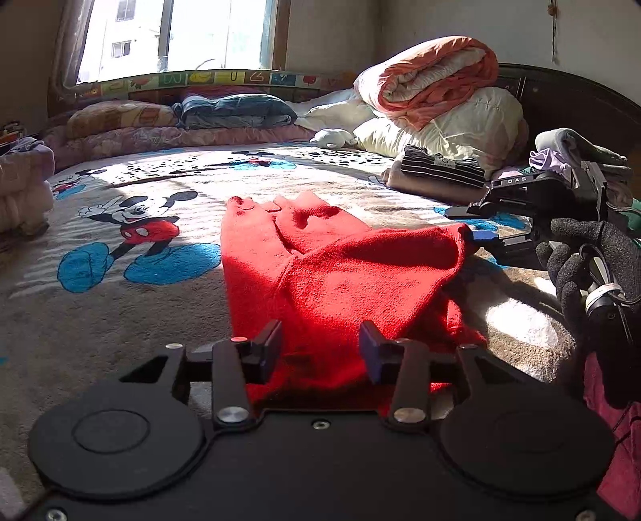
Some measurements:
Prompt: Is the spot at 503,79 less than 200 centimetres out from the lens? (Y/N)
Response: Y.

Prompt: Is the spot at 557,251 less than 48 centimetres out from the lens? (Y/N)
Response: Y.

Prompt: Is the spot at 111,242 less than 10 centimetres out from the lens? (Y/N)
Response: N.

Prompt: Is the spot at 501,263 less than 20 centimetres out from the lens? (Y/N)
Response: N.

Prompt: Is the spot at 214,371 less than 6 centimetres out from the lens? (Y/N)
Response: N.

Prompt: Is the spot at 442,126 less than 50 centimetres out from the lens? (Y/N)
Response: N.

